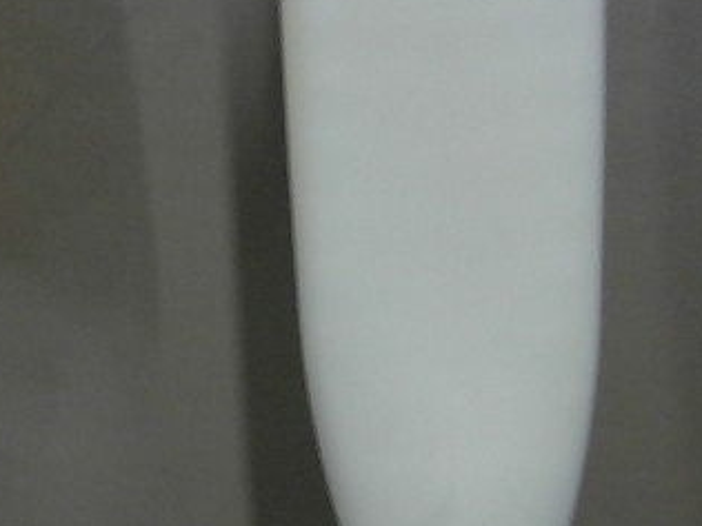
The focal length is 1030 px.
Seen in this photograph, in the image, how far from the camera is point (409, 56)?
0.352ft

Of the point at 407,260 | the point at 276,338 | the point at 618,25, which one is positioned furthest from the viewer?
the point at 276,338

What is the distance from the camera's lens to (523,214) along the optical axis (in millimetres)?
110

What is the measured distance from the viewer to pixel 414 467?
0.116 metres

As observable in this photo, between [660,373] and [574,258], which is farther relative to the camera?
[660,373]

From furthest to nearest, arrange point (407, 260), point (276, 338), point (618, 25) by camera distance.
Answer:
1. point (276, 338)
2. point (618, 25)
3. point (407, 260)

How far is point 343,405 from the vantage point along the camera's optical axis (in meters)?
0.119

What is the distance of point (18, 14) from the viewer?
233 mm

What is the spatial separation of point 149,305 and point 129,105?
48 mm

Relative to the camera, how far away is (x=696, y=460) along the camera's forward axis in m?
0.246

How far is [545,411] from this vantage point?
0.379 ft

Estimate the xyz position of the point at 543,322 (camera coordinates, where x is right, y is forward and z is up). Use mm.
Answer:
(21, 113, -7)

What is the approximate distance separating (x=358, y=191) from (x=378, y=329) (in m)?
0.016

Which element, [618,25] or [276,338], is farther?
[276,338]

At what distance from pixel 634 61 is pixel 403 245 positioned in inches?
5.34

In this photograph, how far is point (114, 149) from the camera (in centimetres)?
23.9

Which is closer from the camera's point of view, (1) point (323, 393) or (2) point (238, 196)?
(1) point (323, 393)

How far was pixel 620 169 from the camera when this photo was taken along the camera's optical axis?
23.3 centimetres

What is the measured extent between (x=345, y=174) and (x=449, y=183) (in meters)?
0.012

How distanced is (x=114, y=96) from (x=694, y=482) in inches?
6.49

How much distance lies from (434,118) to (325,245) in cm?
1.9

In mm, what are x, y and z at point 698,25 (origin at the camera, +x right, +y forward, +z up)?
(77, 224, 52)

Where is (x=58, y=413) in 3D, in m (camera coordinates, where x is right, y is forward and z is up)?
(-0.072, 0.254, -0.037)
